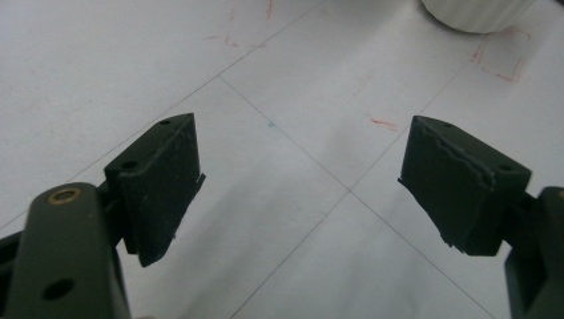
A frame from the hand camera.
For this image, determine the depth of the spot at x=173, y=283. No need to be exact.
~11 cm.
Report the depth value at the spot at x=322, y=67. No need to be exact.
~16 cm.
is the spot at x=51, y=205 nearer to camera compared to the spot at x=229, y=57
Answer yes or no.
Yes.
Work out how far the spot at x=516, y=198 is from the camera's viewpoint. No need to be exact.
~7 cm.
